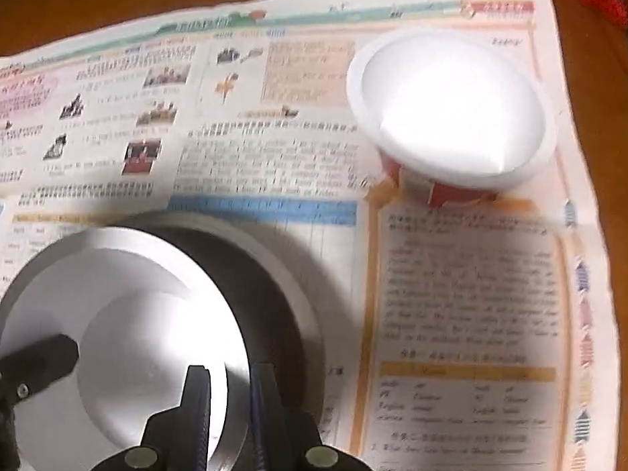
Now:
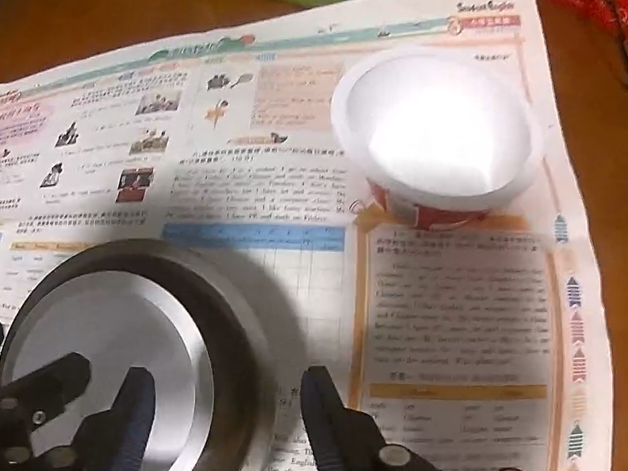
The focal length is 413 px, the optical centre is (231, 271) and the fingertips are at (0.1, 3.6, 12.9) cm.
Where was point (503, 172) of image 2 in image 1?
[516, 154]
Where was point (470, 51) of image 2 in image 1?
[483, 34]
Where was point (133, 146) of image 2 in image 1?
[140, 118]
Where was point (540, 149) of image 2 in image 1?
[552, 135]
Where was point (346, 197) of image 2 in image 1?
[358, 173]
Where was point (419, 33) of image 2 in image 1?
[431, 15]
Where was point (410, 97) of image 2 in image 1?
[425, 77]
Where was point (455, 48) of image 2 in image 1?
[468, 31]
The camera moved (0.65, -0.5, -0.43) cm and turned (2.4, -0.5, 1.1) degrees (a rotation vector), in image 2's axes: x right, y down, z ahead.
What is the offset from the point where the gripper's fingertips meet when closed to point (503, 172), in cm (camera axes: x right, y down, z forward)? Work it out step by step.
Match in image 1: (516, 154)
Lens distortion: too large to triangulate
Depth by eye ~ 18.3 cm
Right of the camera ~ 14.8 cm
Down from the camera ~ -5.3 cm
Offset = (right, down, depth) - fingertips = (14.8, -5.3, 18.3) - (0.1, 3.6, 12.9) = (14.7, -8.9, 5.4) cm
Would closing now pinch that exact spot? no
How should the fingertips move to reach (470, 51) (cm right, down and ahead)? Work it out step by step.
Match in image 1: (483, 34)
Lens distortion: too large to triangulate
Depth by eye ~ 22.1 cm
Right of the camera ~ 16.7 cm
Down from the camera ~ -15.3 cm
Offset = (right, down, depth) - fingertips = (16.7, -15.3, 22.1) - (0.1, 3.6, 12.9) = (16.6, -18.9, 9.2) cm
Would closing now pinch that exact spot? no
